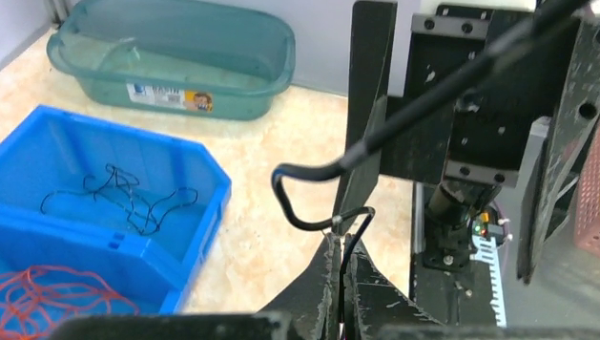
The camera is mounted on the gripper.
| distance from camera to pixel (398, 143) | 0.23m |
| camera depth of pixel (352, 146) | 0.20m |
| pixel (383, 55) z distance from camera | 0.21m |
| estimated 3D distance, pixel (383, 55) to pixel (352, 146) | 0.05m |
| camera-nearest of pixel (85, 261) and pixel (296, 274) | pixel (85, 261) |
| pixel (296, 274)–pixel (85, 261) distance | 0.24m |
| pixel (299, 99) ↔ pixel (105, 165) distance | 0.35m |
